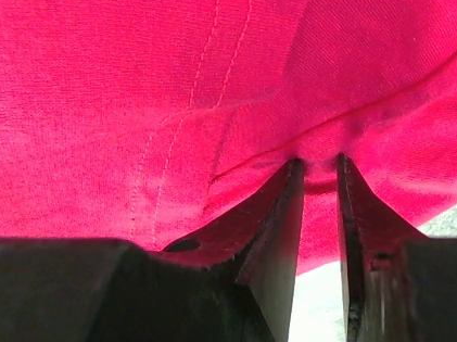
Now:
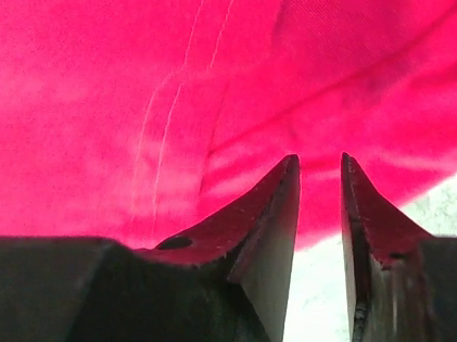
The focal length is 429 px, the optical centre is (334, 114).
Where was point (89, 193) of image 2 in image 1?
[85, 228]
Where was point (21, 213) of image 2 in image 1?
hidden
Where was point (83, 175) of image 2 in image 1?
[78, 211]
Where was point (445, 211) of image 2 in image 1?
[452, 224]
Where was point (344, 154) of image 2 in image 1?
hidden
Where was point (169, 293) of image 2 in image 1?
on the gripper
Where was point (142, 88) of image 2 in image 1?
[139, 125]
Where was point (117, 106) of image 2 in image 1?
[113, 144]
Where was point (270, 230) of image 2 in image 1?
on the gripper
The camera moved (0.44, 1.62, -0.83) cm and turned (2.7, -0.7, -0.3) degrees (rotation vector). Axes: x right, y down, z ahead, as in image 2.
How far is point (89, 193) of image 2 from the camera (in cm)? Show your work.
Match in image 1: (85, 228)
Lens distortion: small
With the camera's turn undone = (85, 228) rotated by (-2.7, 0.7, 0.3) degrees = (88, 248)
Parallax in y = 248 - 193 = 55 px
Pixels from centre = 248 - 114 = 134 px
Depth = (focal length * move down - pixels from centre * move ahead) / parallax = (429 * 1.62 - 134 * (-0.83)) / 55 = (694.98 - (-111.22)) / 55 = 806.2 / 55 = 14.7 cm
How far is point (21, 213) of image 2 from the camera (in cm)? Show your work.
Match in image 1: hidden, so can't triangulate
Depth ≈ 14.4 cm
